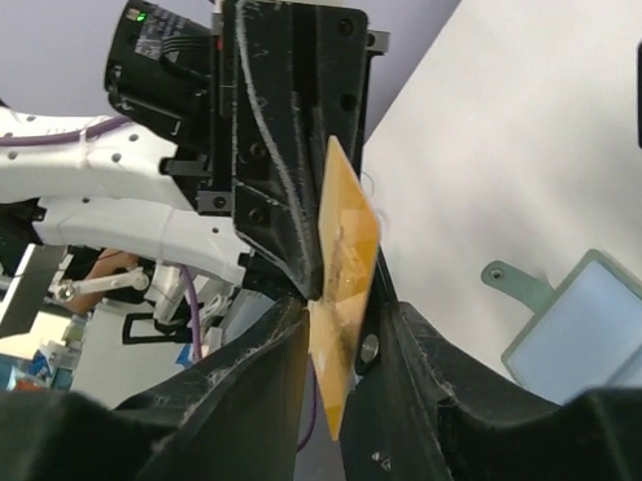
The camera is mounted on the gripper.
**Checking: how far is point (175, 108) from my camera right now?**
11.0 in.

**I need the depth offset of point (287, 258) relative to point (304, 246), please.**
1.0 in.

**Which of these is closer to the viewer: point (243, 253) or point (218, 136)?**
Point (218, 136).

**Point (243, 253) to point (304, 246), how far?**
12.7 in.

